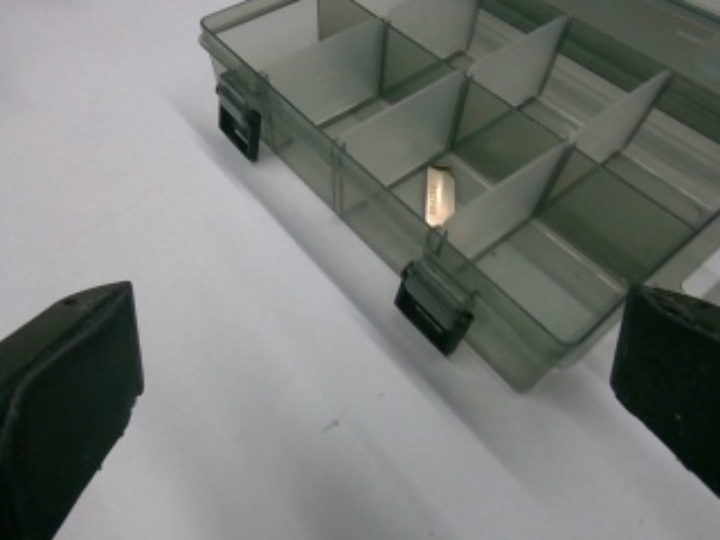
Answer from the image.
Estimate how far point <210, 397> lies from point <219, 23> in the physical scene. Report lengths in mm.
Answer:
158 millimeters
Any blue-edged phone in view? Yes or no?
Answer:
no
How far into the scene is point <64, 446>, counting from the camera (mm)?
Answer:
63 millimeters
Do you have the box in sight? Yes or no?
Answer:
yes
